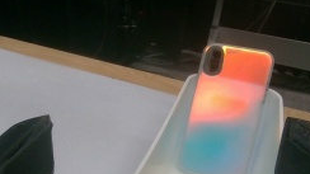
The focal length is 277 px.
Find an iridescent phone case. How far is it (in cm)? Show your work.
Pixel: (226, 117)
Endpoints: (192, 105), (258, 120)
Size in the image = √((258 − 192)² + (120 − 105)²) = 68 px
Real size ≈ 7.0 cm
Depth = focal length × real size / size in the image = 277 × 7.0 / 68 = 28.5 cm
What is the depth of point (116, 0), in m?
1.577
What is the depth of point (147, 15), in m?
2.151
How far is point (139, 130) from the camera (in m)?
0.378
